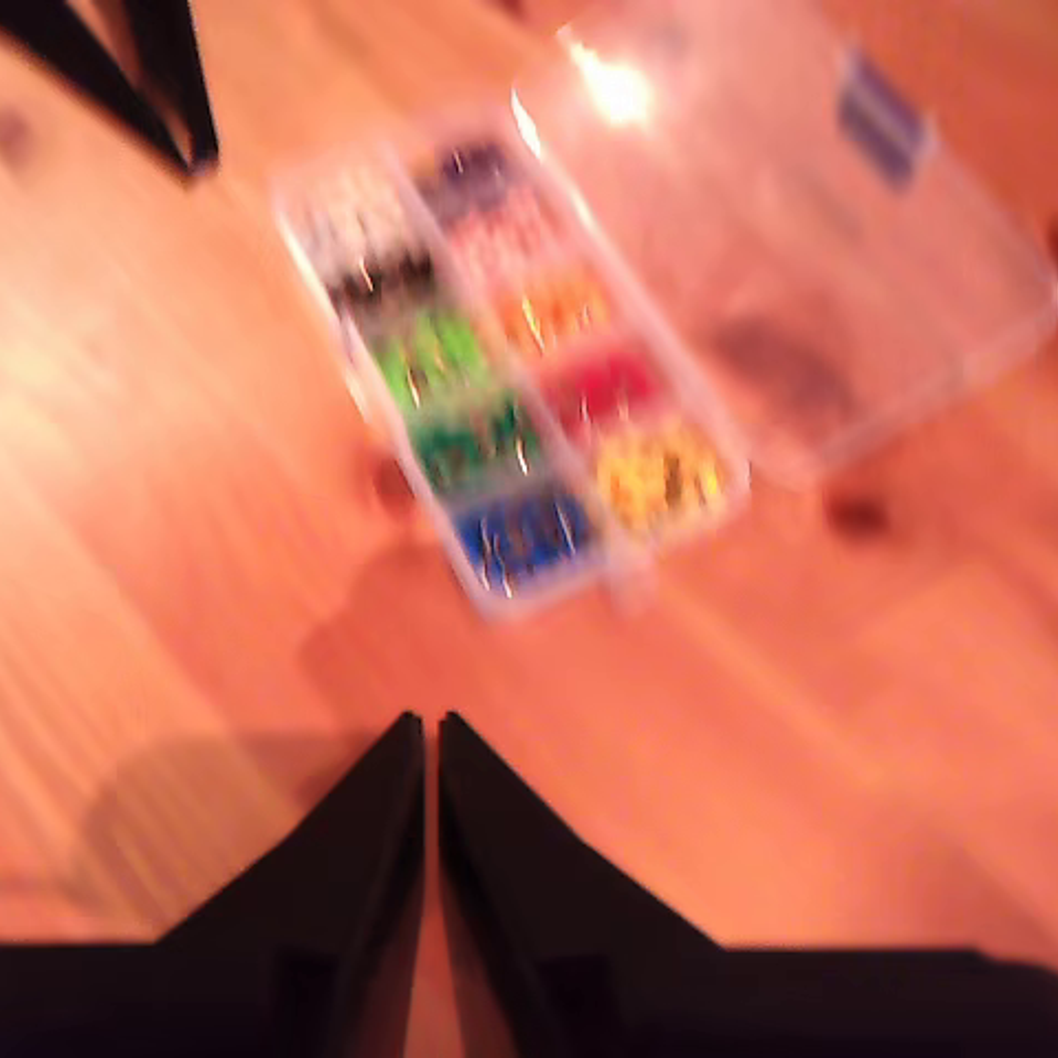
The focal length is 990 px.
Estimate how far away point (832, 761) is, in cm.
19.9
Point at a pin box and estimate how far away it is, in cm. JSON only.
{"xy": [686, 265], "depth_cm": 25.1}
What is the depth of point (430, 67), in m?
0.286
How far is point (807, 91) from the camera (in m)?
0.273
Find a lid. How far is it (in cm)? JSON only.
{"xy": [847, 285], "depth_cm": 24.6}
